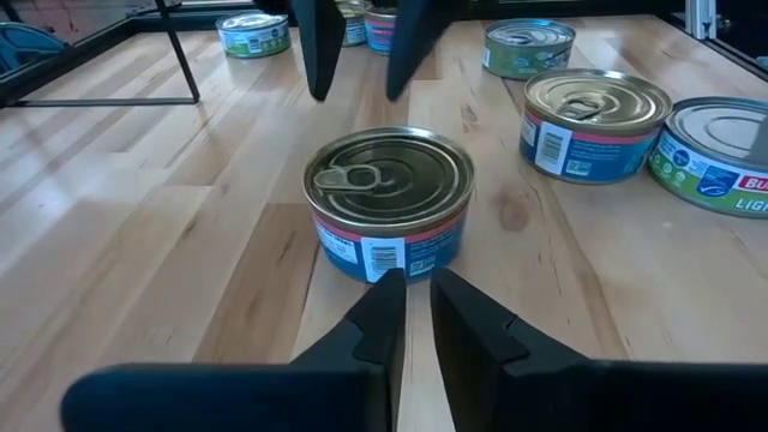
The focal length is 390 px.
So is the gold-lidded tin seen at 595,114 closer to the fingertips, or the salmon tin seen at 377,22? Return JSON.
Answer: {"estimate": "gold-lidded tin"}
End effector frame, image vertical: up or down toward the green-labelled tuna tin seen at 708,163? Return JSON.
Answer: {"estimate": "up"}
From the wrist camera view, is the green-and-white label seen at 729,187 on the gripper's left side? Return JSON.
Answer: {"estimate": false}
